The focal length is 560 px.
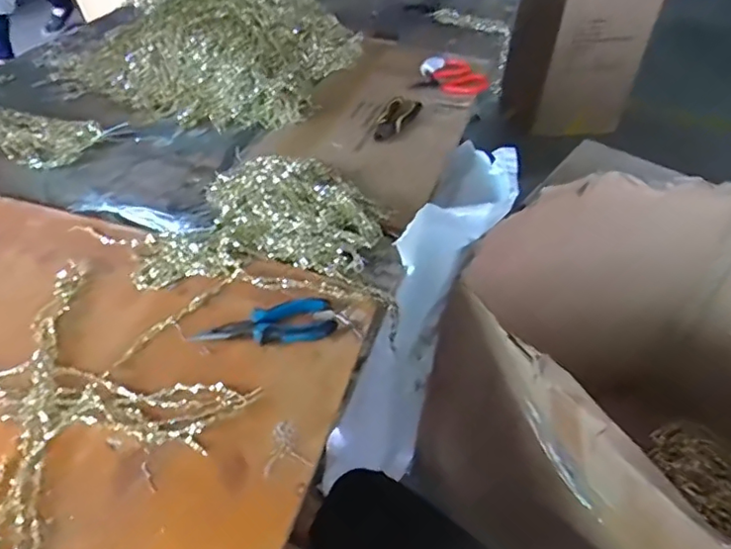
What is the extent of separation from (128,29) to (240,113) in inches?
12.01

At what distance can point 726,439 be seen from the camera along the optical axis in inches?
42.41

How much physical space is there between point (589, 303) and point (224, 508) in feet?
2.793

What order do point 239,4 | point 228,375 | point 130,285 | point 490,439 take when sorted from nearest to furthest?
point 228,375
point 130,285
point 490,439
point 239,4

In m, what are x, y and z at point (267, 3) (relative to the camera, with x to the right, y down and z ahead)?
(-0.180, -0.497, 1.034)

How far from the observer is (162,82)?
959 mm

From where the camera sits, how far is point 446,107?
1.065 metres

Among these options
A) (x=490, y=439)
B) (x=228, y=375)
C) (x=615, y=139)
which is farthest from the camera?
(x=615, y=139)

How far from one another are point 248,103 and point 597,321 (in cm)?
78.2

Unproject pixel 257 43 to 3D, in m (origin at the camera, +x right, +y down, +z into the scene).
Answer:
(-0.184, -0.394, 0.961)

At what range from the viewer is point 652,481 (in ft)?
1.763

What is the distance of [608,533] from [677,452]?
0.529 m

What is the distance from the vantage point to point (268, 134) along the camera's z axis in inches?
36.94

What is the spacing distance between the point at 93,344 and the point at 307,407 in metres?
0.242

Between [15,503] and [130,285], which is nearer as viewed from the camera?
[15,503]

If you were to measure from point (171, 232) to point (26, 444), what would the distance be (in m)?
0.297

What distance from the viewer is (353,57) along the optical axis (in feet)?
3.796

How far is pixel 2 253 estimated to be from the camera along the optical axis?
68.0 centimetres

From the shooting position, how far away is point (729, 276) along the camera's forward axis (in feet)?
3.137

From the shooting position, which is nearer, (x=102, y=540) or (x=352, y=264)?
(x=102, y=540)

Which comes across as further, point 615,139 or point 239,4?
point 615,139

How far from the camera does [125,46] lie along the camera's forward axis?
0.964 m

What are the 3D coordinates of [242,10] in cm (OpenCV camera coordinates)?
(-21.6, -46.4, 99.2)
